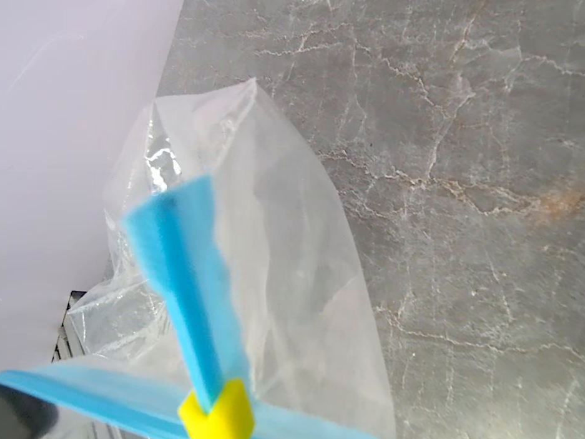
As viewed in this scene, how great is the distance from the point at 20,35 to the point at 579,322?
1.733ft

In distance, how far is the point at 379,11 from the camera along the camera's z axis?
0.23m

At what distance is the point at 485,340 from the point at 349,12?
19.1cm

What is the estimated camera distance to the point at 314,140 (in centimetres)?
26.0

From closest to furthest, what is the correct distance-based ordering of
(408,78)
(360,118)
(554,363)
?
(554,363), (408,78), (360,118)

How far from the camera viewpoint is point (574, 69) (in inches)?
5.57

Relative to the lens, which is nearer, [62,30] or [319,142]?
[319,142]

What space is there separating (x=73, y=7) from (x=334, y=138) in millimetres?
362

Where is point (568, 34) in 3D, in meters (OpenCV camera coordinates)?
(0.105, -0.067, 0.145)

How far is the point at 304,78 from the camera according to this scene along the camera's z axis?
278mm

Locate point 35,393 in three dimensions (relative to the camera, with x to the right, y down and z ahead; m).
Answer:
(-0.062, 0.042, 0.122)

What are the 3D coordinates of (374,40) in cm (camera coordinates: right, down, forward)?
(4.7, -9.1, 23.2)

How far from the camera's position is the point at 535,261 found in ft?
0.47

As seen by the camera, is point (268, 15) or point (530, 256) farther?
point (268, 15)

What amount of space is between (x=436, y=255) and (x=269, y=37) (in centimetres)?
21.0

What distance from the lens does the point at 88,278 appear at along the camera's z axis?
1.975ft

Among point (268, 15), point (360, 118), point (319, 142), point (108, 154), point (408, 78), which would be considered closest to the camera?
point (408, 78)

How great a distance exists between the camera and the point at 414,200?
193 mm

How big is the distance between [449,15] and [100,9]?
409 mm

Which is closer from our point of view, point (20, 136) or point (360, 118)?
point (360, 118)

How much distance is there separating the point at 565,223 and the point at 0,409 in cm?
17.3

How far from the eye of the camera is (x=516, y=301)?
0.478ft

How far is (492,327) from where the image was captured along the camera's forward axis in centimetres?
15.2
